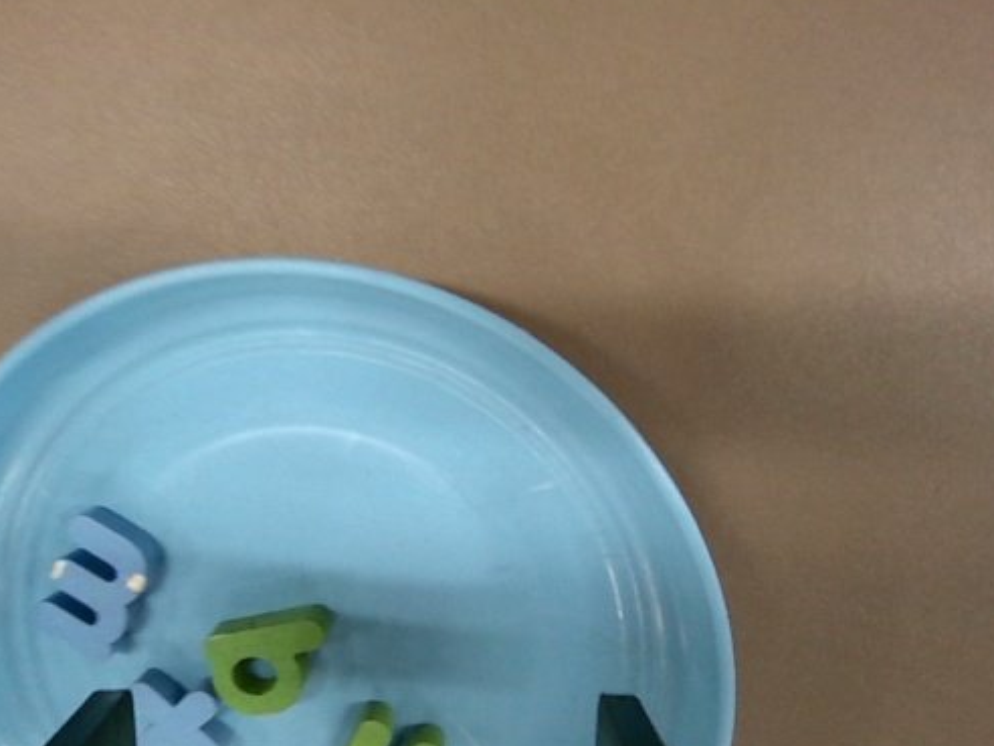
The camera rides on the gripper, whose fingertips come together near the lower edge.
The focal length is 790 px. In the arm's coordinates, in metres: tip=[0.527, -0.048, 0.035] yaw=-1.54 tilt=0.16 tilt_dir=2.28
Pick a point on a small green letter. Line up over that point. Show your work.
Small green letter: at (275, 639)
Spot straight below the gripper: (392, 655)
Offset right in the image ~ -0.028 m
Offset up in the image ~ 0.008 m
Image right, in the arm's axes = (cos(yaw), sin(yaw)) = (cos(-1.54), sin(-1.54)) = (0.031, -1.000)
Image up, in the arm's axes = (-sin(yaw), cos(yaw)) = (1.000, 0.031)
Move = offset right * image right + offset up * image up = -0.028 * (0.031, -1.000) + 0.008 * (1.000, 0.031) = (0.007, 0.028) m
Target = tip + move = (0.527, -0.048) + (0.007, 0.028) = (0.534, -0.020) m
Length of the move = sqrt(0.007**2 + 0.028**2) = 0.029 m
Already lined up (within 0.02 m)? 0.029 >= 0.02, so no
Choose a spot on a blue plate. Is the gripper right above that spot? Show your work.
Blue plate: at (342, 437)
Spot straight below the gripper: (392, 655)
Offset right in the image ~ -0.010 m
Offset up in the image ~ 0.057 m
Image right, in the arm's axes = (cos(yaw), sin(yaw)) = (cos(-1.54), sin(-1.54)) = (0.031, -1.000)
Image up, in the arm's axes = (-sin(yaw), cos(yaw)) = (1.000, 0.031)
Move = offset right * image right + offset up * image up = -0.010 * (0.031, -1.000) + 0.057 * (1.000, 0.031) = (0.057, 0.012) m
Target = tip + move = (0.527, -0.048) + (0.057, 0.012) = (0.584, -0.036) m
Length of the move = sqrt(0.057**2 + 0.012**2) = 0.058 m
Lined up (within 0.02 m)? 0.058 >= 0.02, so no
